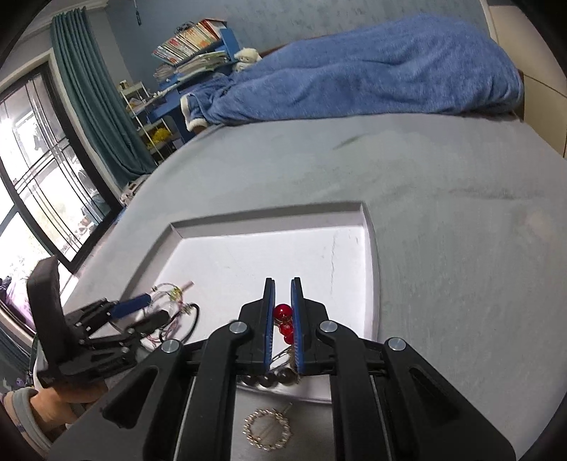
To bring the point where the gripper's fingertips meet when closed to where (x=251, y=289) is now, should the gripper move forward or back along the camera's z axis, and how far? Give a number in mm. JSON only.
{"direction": "forward", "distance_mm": 95}

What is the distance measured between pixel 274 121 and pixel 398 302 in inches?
30.00

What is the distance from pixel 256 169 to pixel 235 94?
55.8 centimetres

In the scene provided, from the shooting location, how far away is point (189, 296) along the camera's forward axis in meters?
0.241

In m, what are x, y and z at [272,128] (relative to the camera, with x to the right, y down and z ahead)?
(-0.027, -0.341, 0.662)

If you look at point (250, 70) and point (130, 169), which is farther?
point (130, 169)

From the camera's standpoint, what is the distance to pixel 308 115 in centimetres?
68.0

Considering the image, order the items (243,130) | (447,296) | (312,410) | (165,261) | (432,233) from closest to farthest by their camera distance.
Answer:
(312,410)
(447,296)
(432,233)
(165,261)
(243,130)

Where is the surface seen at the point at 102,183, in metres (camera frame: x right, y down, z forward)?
(-1.692, -0.460, 1.520)

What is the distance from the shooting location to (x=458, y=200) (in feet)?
0.712

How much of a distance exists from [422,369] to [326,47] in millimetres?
1026

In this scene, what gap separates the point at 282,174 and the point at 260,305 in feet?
1.082

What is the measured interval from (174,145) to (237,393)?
219.6cm

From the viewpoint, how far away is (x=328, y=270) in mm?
211

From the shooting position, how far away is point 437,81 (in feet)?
1.335

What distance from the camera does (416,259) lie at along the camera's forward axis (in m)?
0.186

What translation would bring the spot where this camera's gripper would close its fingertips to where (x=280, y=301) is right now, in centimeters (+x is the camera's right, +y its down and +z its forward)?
(-0.2, 3.0, 7.3)

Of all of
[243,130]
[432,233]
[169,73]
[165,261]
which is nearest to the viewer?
[432,233]

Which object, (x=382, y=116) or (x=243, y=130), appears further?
(x=243, y=130)

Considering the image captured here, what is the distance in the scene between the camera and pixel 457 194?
22.6cm

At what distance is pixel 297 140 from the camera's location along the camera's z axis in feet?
1.680

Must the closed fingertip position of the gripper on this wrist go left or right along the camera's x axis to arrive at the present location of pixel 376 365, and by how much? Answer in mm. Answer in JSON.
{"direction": "right", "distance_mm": 32}

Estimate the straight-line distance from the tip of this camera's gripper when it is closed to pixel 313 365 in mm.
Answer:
68

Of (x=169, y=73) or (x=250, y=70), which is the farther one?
(x=169, y=73)

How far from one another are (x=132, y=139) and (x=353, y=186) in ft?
6.976

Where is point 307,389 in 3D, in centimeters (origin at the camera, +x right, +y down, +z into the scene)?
(2.0, 12.0, 13.3)

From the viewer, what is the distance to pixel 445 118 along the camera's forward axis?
16.21 inches
